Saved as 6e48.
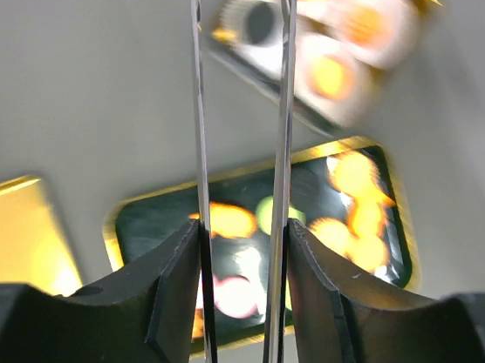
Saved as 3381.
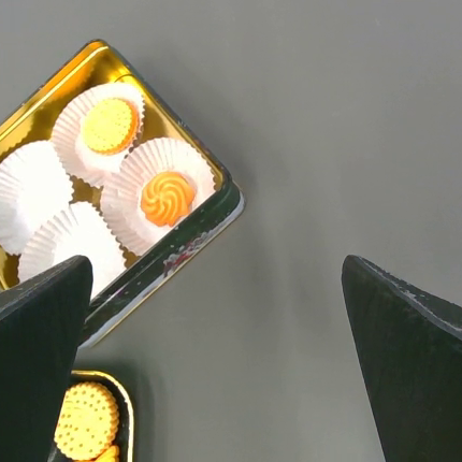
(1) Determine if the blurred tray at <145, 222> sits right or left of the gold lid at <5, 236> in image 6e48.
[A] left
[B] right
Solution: B
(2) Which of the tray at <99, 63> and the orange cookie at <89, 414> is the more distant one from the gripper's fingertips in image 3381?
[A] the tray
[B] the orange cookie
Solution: A
